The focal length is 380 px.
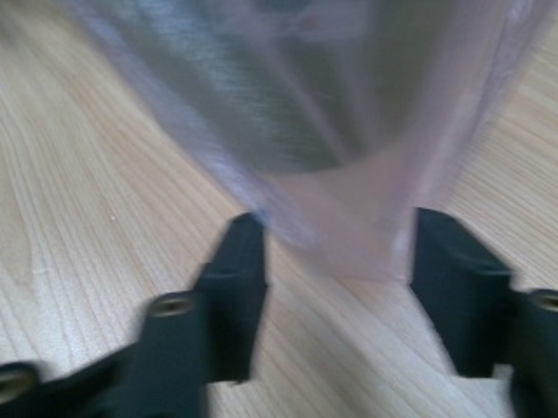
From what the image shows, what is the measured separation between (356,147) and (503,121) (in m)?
0.083

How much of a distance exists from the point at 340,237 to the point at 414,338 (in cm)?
4.7

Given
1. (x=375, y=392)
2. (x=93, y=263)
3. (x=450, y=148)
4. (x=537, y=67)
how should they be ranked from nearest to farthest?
(x=375, y=392) < (x=93, y=263) < (x=450, y=148) < (x=537, y=67)

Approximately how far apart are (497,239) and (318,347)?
0.285 feet

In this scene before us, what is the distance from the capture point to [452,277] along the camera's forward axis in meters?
0.074

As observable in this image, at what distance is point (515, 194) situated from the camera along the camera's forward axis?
0.163m

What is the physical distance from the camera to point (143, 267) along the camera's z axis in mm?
153

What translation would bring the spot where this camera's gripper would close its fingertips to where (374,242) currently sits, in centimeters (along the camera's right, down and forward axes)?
(2.1, 0.7, 3.9)

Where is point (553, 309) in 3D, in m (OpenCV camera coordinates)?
(0.047, 0.017, 0.061)

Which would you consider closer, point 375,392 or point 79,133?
point 375,392

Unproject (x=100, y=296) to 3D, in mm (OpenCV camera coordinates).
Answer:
(-67, 33, 147)

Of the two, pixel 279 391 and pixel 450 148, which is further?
pixel 450 148

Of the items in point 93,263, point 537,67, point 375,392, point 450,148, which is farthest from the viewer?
point 537,67

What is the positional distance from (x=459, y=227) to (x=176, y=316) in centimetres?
6.3

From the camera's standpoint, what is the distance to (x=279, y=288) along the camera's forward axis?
0.145 m

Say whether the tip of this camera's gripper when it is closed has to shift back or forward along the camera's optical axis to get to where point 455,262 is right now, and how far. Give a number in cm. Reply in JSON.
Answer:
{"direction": "back", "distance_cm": 3.9}

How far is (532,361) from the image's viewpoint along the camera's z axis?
0.191ft

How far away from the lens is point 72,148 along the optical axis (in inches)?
7.65

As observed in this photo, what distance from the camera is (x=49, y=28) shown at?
0.863ft

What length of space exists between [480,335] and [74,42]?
0.280 meters

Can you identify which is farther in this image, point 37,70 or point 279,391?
point 37,70

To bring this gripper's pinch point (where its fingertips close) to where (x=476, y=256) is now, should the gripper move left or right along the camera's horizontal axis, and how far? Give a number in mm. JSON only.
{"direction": "right", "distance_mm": 22}

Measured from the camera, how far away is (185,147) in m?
0.191

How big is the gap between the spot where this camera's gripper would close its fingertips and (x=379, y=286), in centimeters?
4.3

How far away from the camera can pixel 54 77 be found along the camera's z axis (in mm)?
230

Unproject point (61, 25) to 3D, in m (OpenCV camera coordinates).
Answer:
(-0.145, -0.123, 0.264)

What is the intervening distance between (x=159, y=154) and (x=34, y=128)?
0.072 meters
